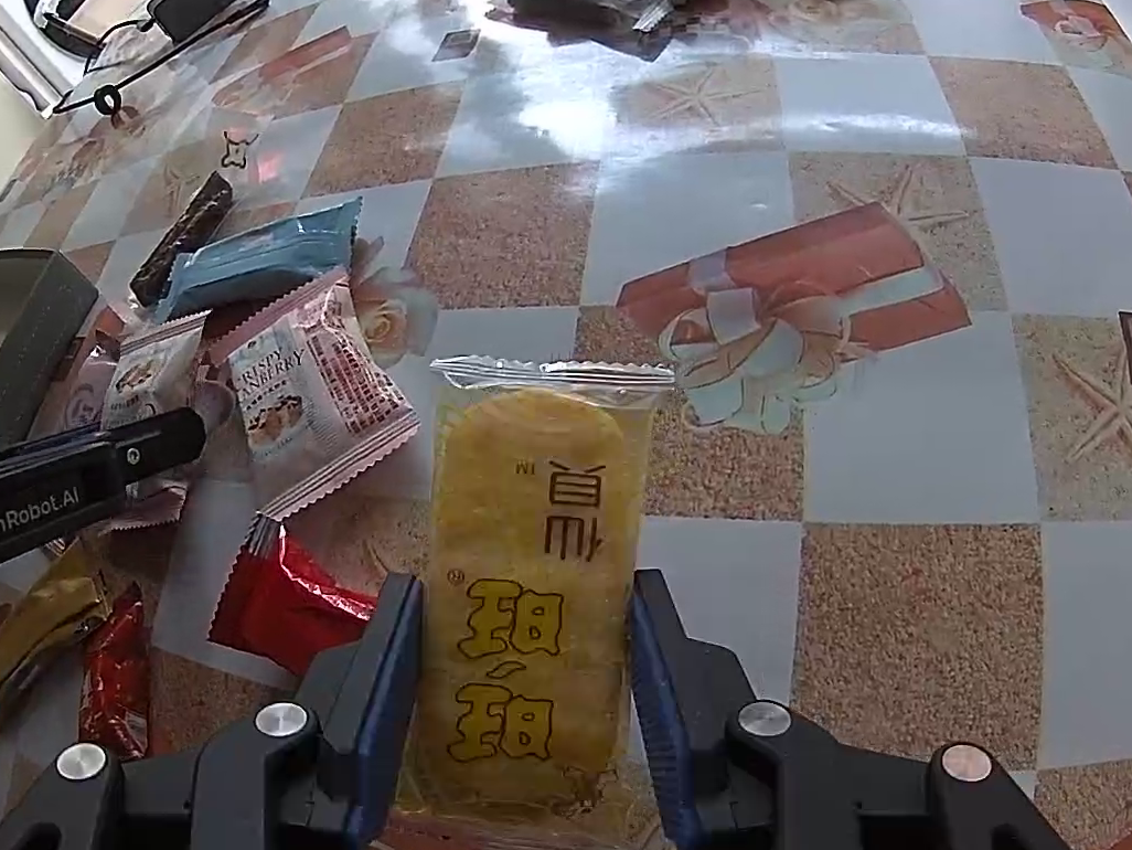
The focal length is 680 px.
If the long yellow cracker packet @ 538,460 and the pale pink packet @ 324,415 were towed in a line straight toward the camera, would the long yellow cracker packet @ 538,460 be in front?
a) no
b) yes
b
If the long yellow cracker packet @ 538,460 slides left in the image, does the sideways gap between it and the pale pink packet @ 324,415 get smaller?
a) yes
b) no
a
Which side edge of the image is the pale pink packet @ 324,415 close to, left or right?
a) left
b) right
a
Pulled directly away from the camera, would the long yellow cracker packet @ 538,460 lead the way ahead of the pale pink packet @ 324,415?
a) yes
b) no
b
